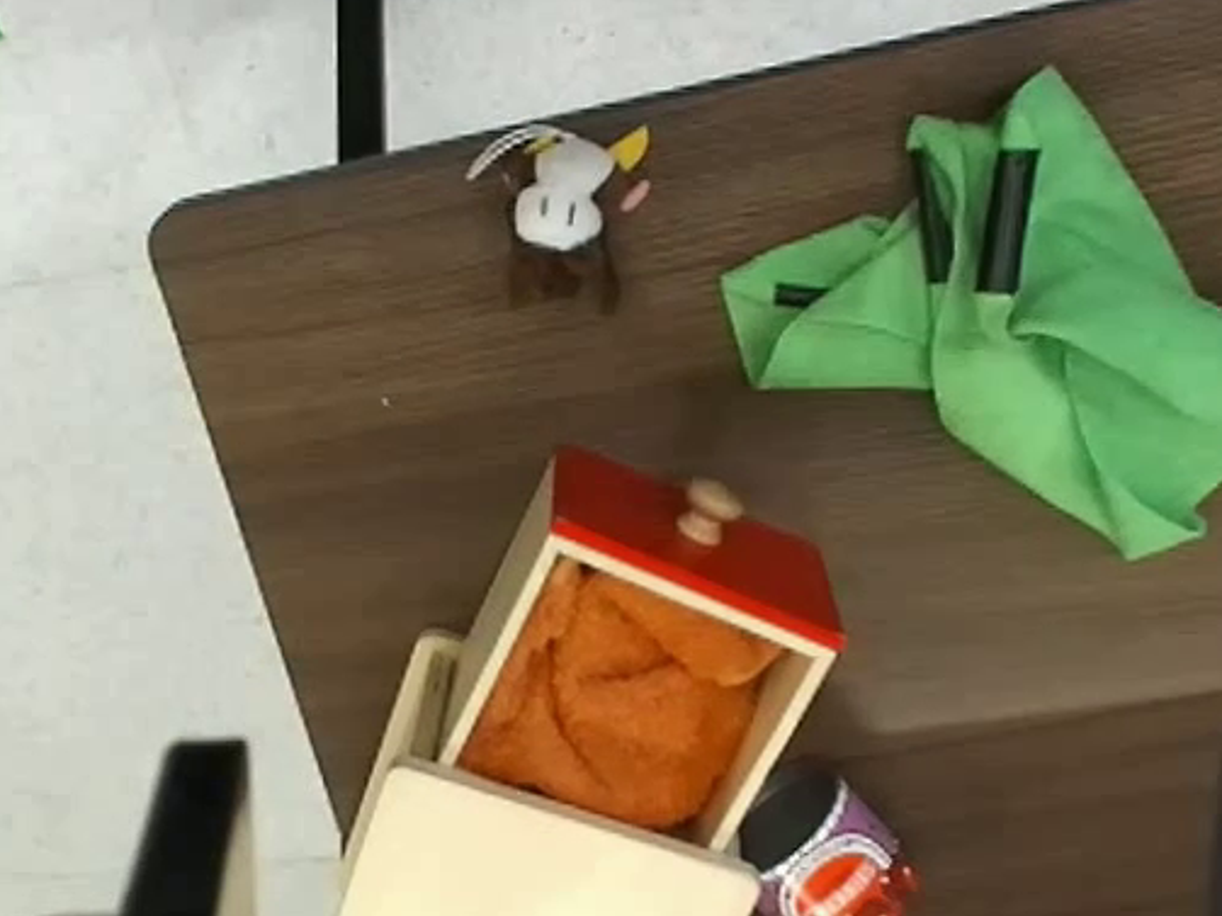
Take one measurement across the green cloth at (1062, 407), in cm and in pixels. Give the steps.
Physical size ~ 16.5 cm
Opposite edges: (894, 216), (1181, 543)
Size in pixels = sqrt((1181 - 894)**2 + (543 - 216)**2) = 435 px
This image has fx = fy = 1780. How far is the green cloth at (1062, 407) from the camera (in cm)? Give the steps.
Distance = focal length * physical size / size in pixels = 1780 * 16.5 / 435 = 67.5 cm
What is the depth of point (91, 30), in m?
1.40
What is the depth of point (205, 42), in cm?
139.3
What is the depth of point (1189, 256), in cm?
64.7
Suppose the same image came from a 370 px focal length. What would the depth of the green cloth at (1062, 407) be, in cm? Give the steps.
Distance = focal length * physical size / size in pixels = 370 * 16.5 / 435 = 14.0 cm
